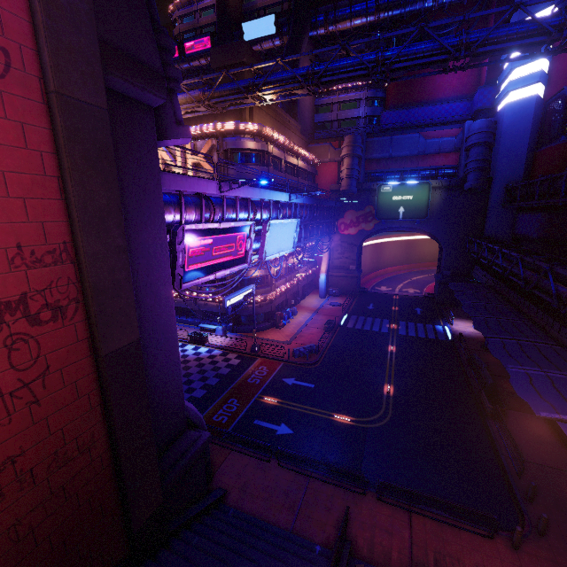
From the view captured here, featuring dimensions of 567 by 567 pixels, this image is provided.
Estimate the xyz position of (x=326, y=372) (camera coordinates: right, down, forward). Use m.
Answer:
(3.95, 8.20, 26.09)

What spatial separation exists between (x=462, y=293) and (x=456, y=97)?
37.5 metres

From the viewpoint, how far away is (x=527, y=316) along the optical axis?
23203 millimetres

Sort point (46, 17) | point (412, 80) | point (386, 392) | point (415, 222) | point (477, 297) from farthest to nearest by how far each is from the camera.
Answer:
point (412, 80) → point (415, 222) → point (477, 297) → point (386, 392) → point (46, 17)

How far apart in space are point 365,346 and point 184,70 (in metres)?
65.9

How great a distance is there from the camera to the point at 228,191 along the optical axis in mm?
16359

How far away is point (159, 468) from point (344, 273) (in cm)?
4207

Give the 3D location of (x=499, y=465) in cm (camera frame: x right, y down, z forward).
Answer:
(1241, 1048, 1631)

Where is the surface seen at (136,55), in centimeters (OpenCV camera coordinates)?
(-485, -754, 938)

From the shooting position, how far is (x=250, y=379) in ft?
82.3

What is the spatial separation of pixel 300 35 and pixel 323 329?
1819 inches

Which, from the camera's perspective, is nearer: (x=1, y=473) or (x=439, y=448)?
(x=1, y=473)

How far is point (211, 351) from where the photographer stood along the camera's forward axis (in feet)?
99.8

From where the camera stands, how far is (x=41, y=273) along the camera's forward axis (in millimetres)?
6383

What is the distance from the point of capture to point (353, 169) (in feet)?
140

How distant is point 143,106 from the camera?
9.45 m

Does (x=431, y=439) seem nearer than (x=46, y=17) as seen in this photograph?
No

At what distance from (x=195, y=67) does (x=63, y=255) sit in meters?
69.5

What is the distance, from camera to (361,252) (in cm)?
5269

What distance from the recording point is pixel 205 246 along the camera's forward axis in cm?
1462

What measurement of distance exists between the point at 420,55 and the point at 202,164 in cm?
2058

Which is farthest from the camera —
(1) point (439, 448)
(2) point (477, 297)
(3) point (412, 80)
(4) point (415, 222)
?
(3) point (412, 80)

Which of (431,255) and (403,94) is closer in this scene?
(403,94)
